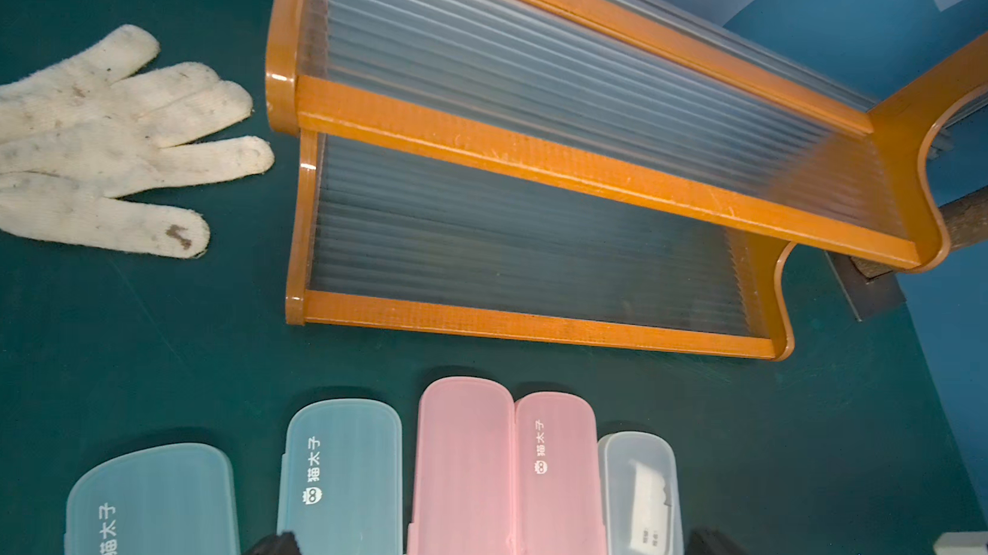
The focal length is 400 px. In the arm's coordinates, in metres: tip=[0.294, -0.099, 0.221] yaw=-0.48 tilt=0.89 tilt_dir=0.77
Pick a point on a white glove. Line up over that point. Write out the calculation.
White glove: at (82, 145)
Spot straight below the gripper: (386, 493)
Gap right in the picture ≈ -0.214 m
Gap up in the picture ≈ 0.203 m
Picture right, in the arm's axes = (cos(yaw), sin(yaw)) = (cos(-0.48), sin(-0.48)) = (0.887, -0.462)
Picture up, in the arm's axes = (-sin(yaw), cos(yaw)) = (0.462, 0.887)
Move = gap right × picture right + gap up × picture up = -0.214 × (0.887, -0.462) + 0.203 × (0.462, 0.887) = (-0.096, 0.279) m
New position = tip + move = (0.294, -0.099) + (-0.096, 0.279) = (0.198, 0.180) m
Length of the move = √((-0.096)² + 0.279²) = 0.295 m
Lined up already (within 0.02 m)? 0.295 ≥ 0.02, so no
